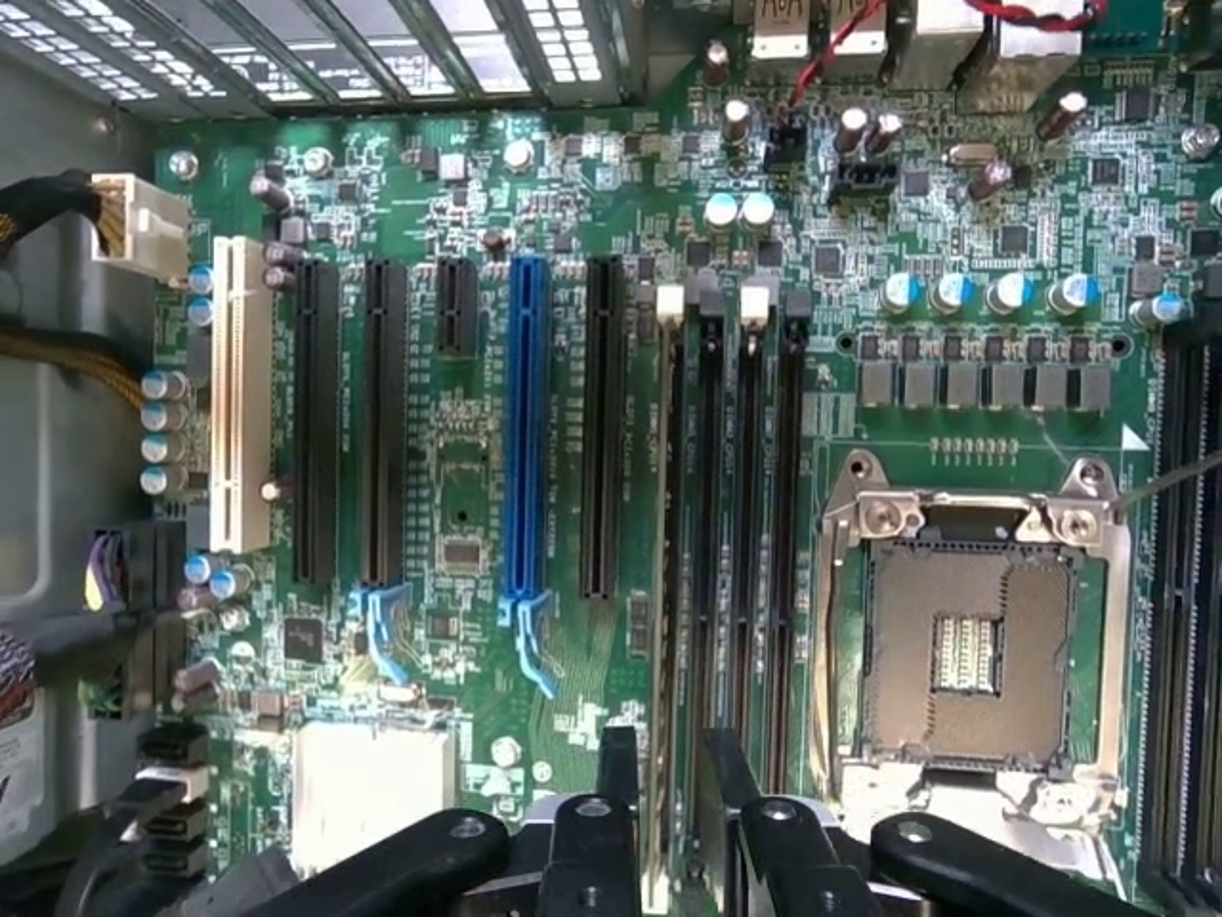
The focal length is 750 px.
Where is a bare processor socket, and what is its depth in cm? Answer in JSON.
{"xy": [965, 640], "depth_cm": 19.3}
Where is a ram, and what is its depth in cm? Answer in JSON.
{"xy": [669, 574], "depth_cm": 20.2}
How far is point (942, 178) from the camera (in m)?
0.192
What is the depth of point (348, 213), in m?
0.213
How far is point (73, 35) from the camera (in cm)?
17.3
